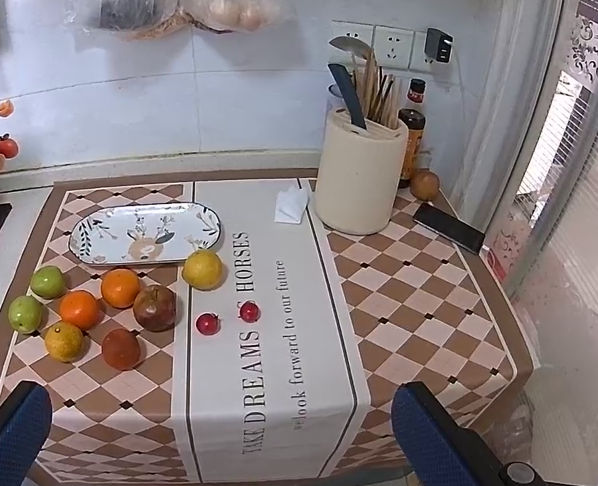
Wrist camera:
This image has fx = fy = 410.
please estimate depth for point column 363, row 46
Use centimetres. 64.8
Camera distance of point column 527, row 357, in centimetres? 60.5
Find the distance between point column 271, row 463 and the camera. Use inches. 24.0
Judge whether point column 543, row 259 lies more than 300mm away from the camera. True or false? True
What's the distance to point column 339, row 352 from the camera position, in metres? 0.587
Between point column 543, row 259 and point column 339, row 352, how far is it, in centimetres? 51.4
